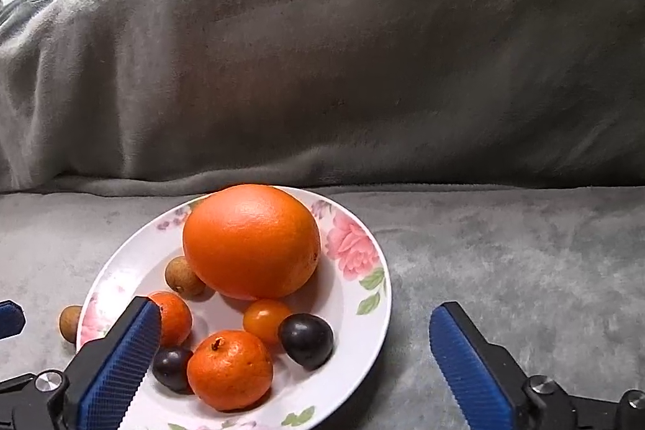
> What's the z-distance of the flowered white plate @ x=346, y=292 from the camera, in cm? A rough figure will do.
20
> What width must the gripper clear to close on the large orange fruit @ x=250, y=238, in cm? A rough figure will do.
7
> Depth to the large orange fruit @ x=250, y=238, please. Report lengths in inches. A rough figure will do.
7
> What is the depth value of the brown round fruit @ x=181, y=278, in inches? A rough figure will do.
9
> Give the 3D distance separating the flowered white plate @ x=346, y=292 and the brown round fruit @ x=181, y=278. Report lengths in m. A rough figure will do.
0.10
